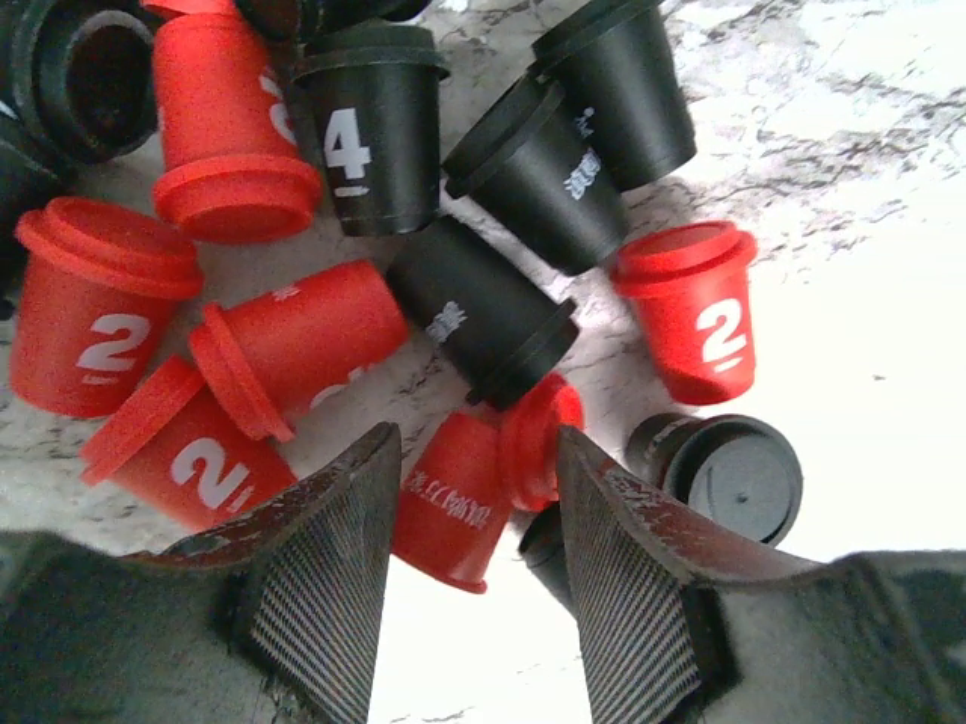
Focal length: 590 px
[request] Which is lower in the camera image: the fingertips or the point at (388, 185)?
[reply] The fingertips.
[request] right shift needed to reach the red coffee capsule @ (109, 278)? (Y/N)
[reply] N.
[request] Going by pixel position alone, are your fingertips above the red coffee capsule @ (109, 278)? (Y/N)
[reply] N.
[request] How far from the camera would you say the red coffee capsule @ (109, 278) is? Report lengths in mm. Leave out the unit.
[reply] 118
